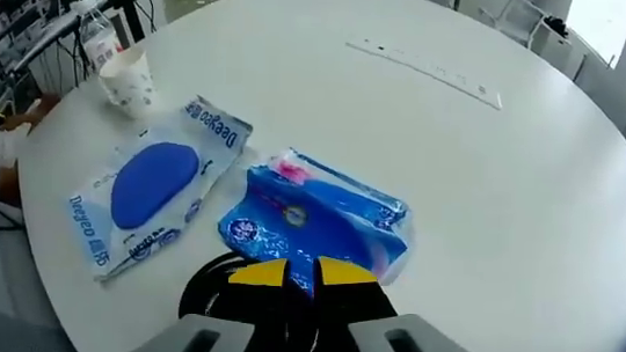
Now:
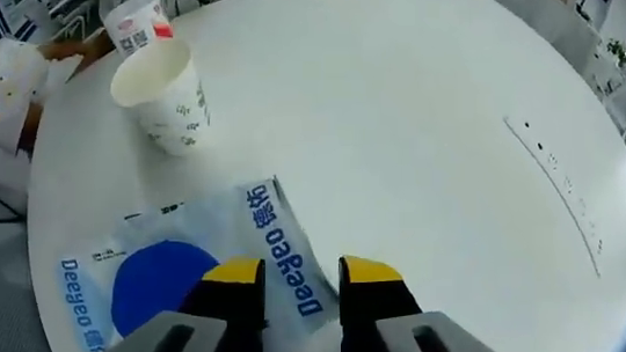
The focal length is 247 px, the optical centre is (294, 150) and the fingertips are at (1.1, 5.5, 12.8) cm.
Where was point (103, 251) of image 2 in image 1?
[101, 178]
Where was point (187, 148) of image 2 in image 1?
[146, 108]
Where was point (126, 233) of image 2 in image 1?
[116, 159]
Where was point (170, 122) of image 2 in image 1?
[138, 85]
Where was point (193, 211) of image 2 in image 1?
[157, 129]
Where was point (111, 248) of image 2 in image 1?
[107, 173]
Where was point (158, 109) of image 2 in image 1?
[131, 75]
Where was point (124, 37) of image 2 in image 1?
[99, 54]
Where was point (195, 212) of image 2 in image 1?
[158, 129]
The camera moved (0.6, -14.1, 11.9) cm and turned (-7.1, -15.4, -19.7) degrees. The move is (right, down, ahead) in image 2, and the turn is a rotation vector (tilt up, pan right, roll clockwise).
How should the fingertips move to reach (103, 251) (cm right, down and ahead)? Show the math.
In image 1: (101, 178)
Lens distortion: too large to triangulate
Depth by eye ≈ 14.0 cm
Right of the camera ≈ -15.3 cm
Down from the camera ≈ 8.2 cm
Offset = (right, down, depth) − fingertips = (-15.3, 8.2, 14.0) − (1.1, 5.5, 12.8) = (-16.4, 2.7, 1.2) cm
Between the fingers? no
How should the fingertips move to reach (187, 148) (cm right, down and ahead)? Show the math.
In image 1: (146, 108)
Lens distortion: too large to triangulate
Depth by eye ≈ 18.7 cm
Right of the camera ≈ -8.7 cm
Down from the camera ≈ -0.1 cm
Offset = (right, down, depth) − fingertips = (-8.7, -0.1, 18.7) − (1.1, 5.5, 12.8) = (-9.8, -5.6, 5.9) cm
Between the fingers? no
